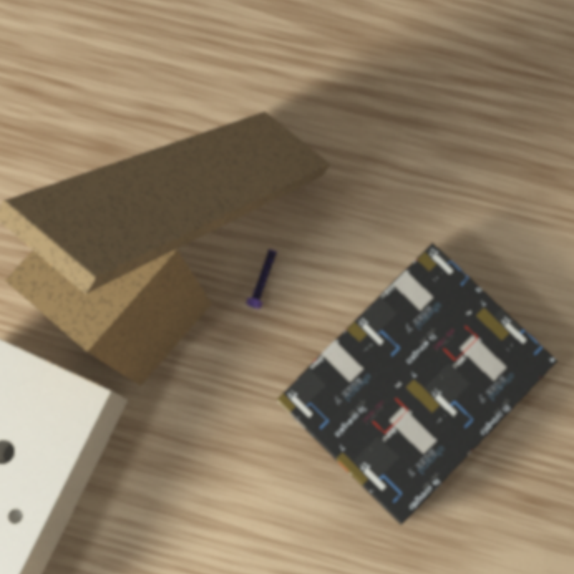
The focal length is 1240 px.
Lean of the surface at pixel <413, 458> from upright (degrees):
90
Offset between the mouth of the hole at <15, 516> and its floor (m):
0.006
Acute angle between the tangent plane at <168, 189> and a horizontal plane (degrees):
56
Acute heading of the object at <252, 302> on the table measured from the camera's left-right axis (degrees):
71
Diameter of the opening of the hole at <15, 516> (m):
0.008
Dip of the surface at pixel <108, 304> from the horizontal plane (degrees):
0
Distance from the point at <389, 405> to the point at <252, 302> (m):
0.099
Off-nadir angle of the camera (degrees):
11
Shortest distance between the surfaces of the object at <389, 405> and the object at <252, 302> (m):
0.046
